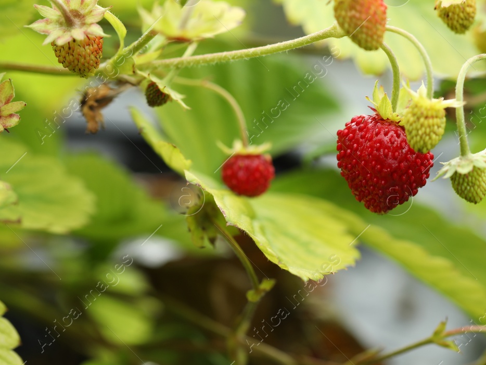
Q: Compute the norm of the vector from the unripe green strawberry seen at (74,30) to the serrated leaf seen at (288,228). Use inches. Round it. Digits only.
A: 2
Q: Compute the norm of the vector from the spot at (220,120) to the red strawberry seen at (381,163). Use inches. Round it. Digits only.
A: 3
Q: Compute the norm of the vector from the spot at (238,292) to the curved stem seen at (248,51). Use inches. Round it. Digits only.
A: 3
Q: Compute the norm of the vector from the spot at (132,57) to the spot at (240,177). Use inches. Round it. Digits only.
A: 1
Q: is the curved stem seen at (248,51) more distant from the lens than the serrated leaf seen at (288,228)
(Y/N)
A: N
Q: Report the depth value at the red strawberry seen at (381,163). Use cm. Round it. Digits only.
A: 12
